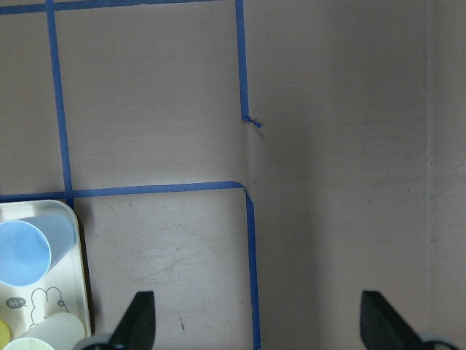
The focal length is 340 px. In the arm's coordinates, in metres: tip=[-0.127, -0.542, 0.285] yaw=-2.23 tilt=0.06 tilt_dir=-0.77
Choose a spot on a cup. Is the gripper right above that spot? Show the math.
Cup: pixel (34, 242)
Spot straight below the gripper: (244, 208)
Gap right in the image: about -0.279 m
Gap up in the image: about -0.039 m
Image right, in the arm's axes = (cos(yaw), sin(yaw)) = (cos(-2.23), sin(-2.23)) = (-0.612, -0.790)
Image up, in the arm's axes = (-sin(yaw), cos(yaw)) = (0.790, -0.612)
Move = gap right * image right + gap up * image up = -0.279 * (-0.612, -0.790) + (-0.039) * (0.790, -0.612) = (0.140, 0.244) m
New position = tip + move = (-0.127, -0.542) + (0.140, 0.244) = (0.013, -0.298) m
Length of the move = sqrt(0.140^2 + 0.244^2) = 0.281 m
Lined up (within 0.02 m)? 0.281 >= 0.02, so no
